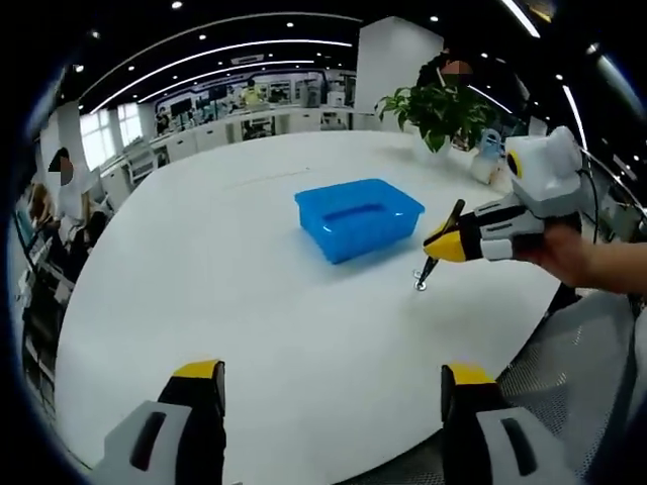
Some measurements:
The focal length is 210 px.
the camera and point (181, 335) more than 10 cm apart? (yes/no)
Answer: Yes
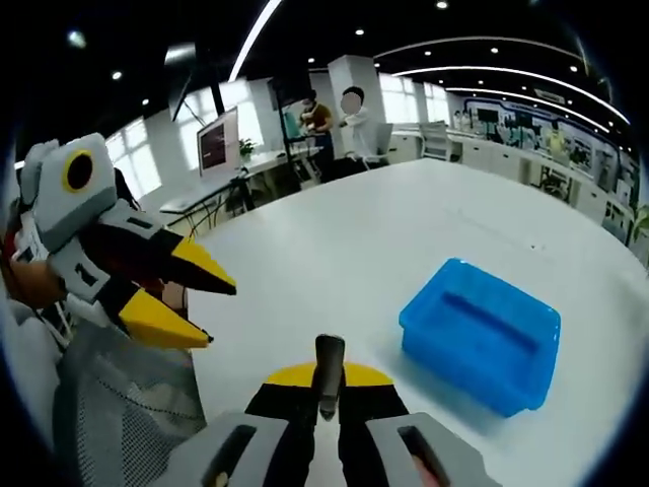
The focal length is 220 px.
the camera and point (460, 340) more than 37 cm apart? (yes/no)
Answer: No
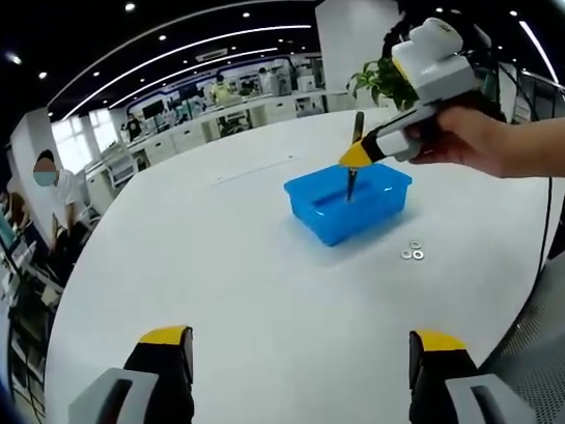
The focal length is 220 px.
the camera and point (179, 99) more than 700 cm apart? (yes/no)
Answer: No
